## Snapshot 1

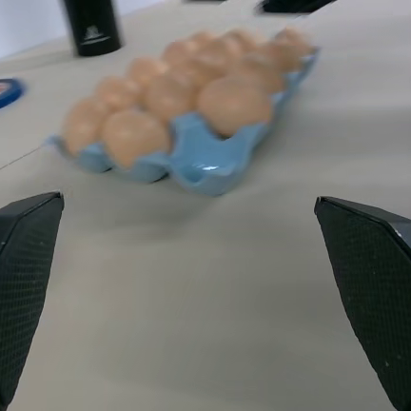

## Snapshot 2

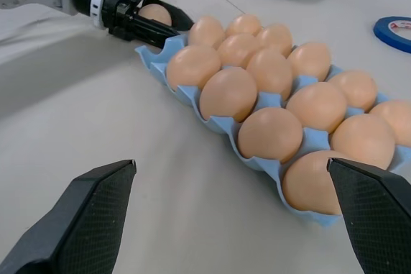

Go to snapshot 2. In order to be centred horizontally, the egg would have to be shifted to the left.
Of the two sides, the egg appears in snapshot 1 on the left.
